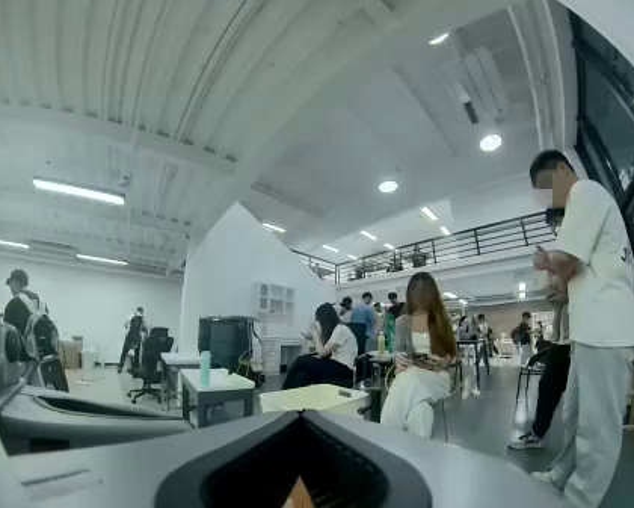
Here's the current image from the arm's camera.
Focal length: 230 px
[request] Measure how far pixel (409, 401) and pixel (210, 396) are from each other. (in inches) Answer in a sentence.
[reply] The straight-line distance between pixel (409, 401) and pixel (210, 396) is 46.3 inches.
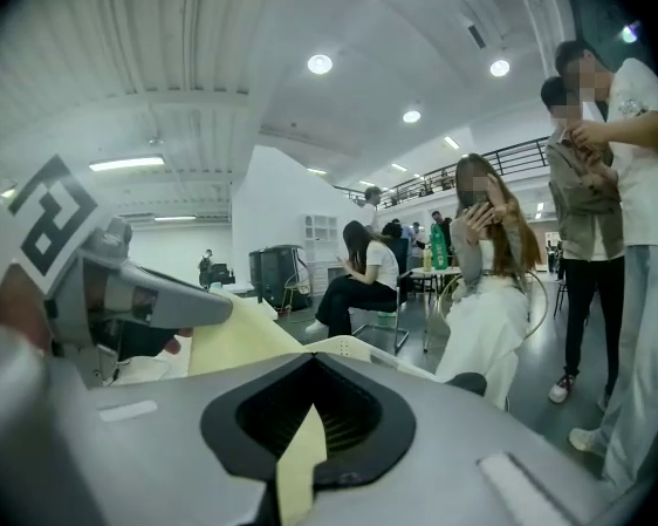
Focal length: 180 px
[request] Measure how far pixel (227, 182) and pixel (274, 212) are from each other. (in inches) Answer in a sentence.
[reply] The straight-line distance between pixel (227, 182) and pixel (274, 212) is 44.3 inches.
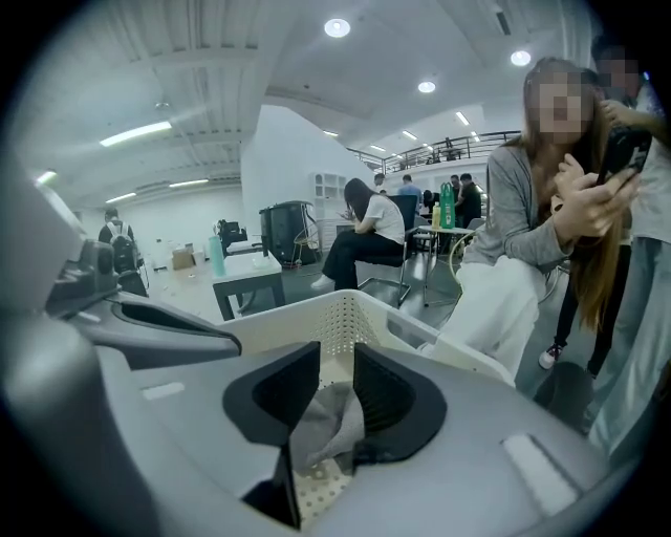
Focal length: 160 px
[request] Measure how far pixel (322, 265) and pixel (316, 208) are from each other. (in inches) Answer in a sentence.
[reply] The straight-line distance between pixel (322, 265) and pixel (316, 208) is 67.7 inches.
